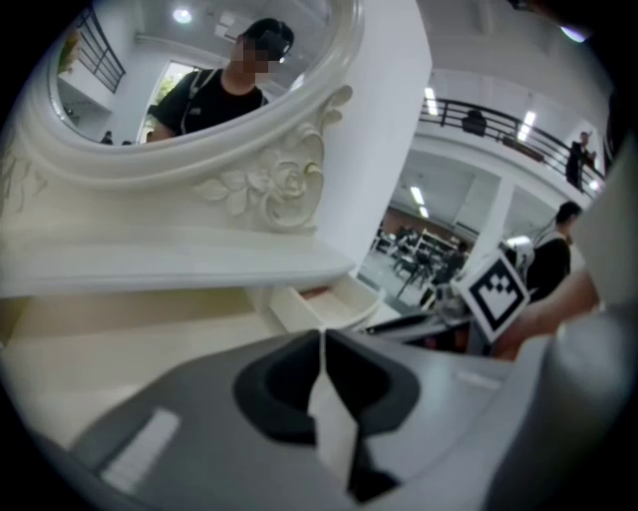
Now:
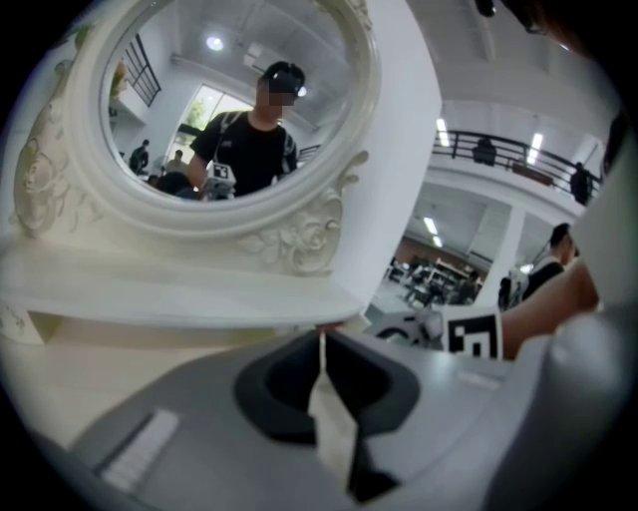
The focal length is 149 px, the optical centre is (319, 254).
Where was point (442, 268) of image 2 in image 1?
[428, 239]
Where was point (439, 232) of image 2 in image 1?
[425, 202]
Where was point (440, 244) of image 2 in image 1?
[426, 214]
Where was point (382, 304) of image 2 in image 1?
[370, 275]
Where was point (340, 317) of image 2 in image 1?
[326, 275]
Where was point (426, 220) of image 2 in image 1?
[412, 189]
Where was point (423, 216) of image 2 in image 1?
[409, 185]
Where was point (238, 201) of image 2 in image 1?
[192, 134]
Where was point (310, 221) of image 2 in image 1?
[284, 160]
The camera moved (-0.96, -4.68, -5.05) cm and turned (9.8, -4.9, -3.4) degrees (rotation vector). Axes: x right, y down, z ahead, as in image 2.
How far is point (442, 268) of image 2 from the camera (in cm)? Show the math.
Same point in image 1: (428, 239)
Lens distortion: too large to triangulate
Depth by eye: about 410.6 cm
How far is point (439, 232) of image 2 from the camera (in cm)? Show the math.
Same point in image 1: (425, 202)
Lens distortion: too large to triangulate
Depth by eye: about 378.9 cm
